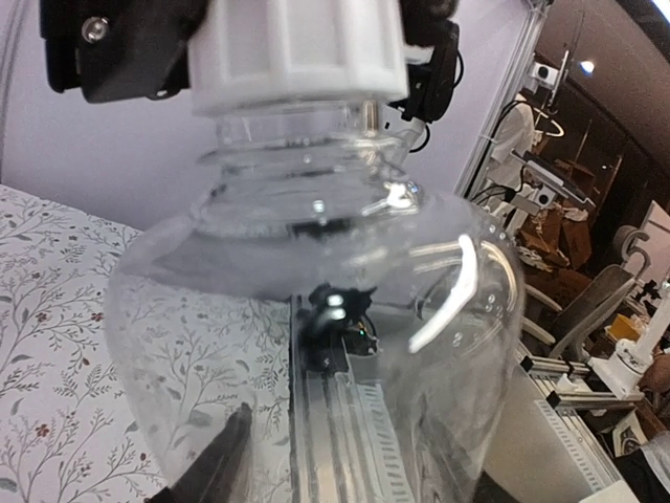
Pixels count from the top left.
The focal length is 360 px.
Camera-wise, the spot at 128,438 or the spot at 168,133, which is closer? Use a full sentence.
Between the spot at 128,438 and the spot at 168,133, the one that comes first in depth is the spot at 128,438.
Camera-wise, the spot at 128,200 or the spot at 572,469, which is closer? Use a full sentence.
Between the spot at 128,200 and the spot at 572,469, the one that comes first in depth is the spot at 572,469.
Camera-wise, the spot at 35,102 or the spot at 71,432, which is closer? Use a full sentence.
Between the spot at 35,102 and the spot at 71,432, the one that comes first in depth is the spot at 71,432.
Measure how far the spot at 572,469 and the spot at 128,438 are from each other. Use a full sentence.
From the spot at 572,469 to the spot at 128,438 it is 23.8 inches.
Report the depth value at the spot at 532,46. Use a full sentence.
The spot at 532,46 sits 23.0 inches from the camera.
